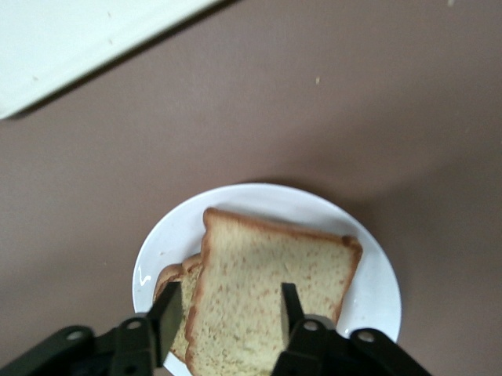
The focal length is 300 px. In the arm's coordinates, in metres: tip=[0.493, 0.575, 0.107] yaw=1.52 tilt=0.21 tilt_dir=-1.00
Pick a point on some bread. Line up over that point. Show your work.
Bread: at (252, 254)
Where the gripper would land: (251, 251)
Offset right in the picture ≈ 0.000 m
Offset up in the picture ≈ -0.002 m
Picture right, in the arm's axes = (cos(yaw), sin(yaw)) = (cos(1.52), sin(1.52)) = (0.051, 0.999)
Picture up, in the arm's axes = (-sin(yaw), cos(yaw)) = (-0.999, 0.051)
Move = offset right · picture right + offset up · picture up = 0.000 · (0.051, 0.999) + (-0.002) · (-0.999, 0.051) = (0.002, 0.000) m
New position = tip + move = (0.493, 0.575) + (0.002, 0.000) = (0.495, 0.575) m
Distance to move = √(0.002² + 0.000²) = 0.002 m
Already lined up (within 0.02 m)? 0.002 < 0.02, so yes
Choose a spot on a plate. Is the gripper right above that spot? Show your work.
Plate: at (372, 301)
Where the gripper would land: (251, 251)
Offset right in the picture ≈ 0.093 m
Offset up in the picture ≈ -0.048 m
Picture right, in the arm's axes = (cos(yaw), sin(yaw)) = (cos(1.52), sin(1.52)) = (0.051, 0.999)
Picture up, in the arm's axes = (-sin(yaw), cos(yaw)) = (-0.999, 0.051)
Move = offset right · picture right + offset up · picture up = 0.093 · (0.051, 0.999) + (-0.048) · (-0.999, 0.051) = (0.053, 0.090) m
New position = tip + move = (0.493, 0.575) + (0.053, 0.090) = (0.546, 0.665) m
Distance to move = √(0.053² + 0.090²) = 0.104 m
Lined up (within 0.02 m)? 0.104 ≥ 0.02, so no
